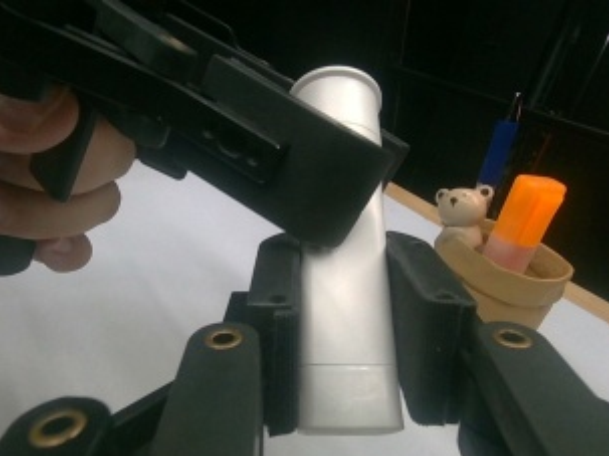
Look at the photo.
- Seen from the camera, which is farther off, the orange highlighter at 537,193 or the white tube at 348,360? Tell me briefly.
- Looks like the orange highlighter.
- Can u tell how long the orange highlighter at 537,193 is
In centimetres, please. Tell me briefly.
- 5.2 cm or so.
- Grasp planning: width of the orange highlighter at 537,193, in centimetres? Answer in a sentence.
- I'd put it at 2.3 cm.
